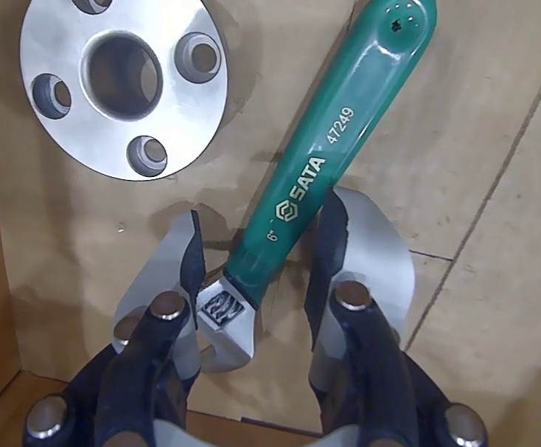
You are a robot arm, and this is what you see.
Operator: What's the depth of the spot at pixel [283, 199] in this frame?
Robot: 11.5 centimeters
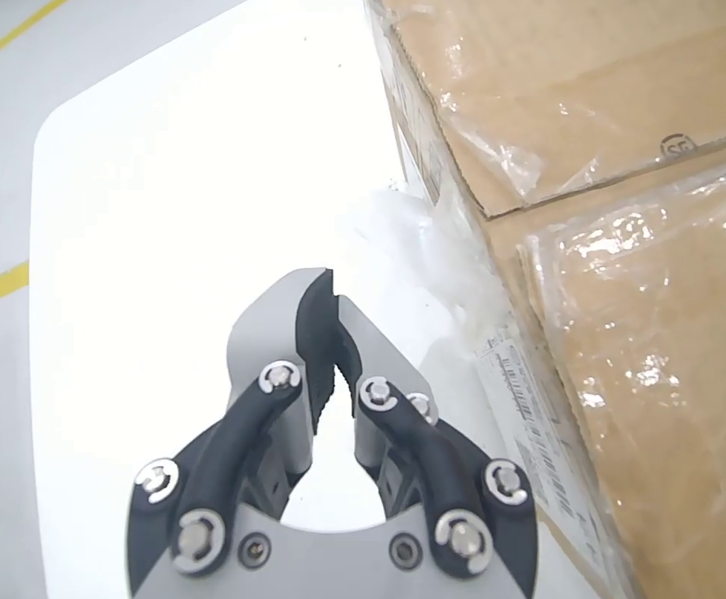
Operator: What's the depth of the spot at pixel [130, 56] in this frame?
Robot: 129.0 centimeters
